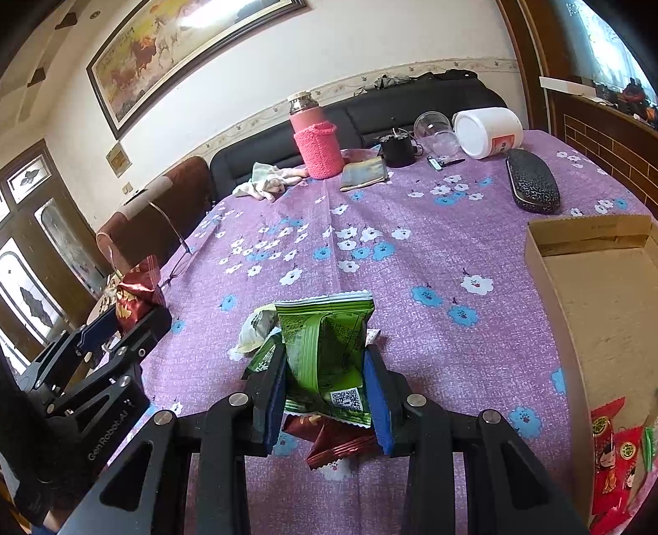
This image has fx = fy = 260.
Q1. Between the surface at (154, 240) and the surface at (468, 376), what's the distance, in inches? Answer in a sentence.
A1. Measured point to point, the surface at (154, 240) and the surface at (468, 376) are 59.6 in apart.

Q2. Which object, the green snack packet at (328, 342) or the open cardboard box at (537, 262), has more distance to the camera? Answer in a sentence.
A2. Between the green snack packet at (328, 342) and the open cardboard box at (537, 262), the object deeper in the scene is the open cardboard box.

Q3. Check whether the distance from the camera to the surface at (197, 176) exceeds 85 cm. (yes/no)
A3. Yes

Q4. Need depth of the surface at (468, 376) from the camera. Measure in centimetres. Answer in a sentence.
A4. The surface at (468, 376) appears at a camera distance of 13.6 cm.

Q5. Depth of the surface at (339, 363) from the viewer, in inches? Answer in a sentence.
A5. Looking through the camera, the surface at (339, 363) is about 4.3 in away.

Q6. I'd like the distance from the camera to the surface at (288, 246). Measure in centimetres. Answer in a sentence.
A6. The range from the camera to the surface at (288, 246) is 33.9 cm.

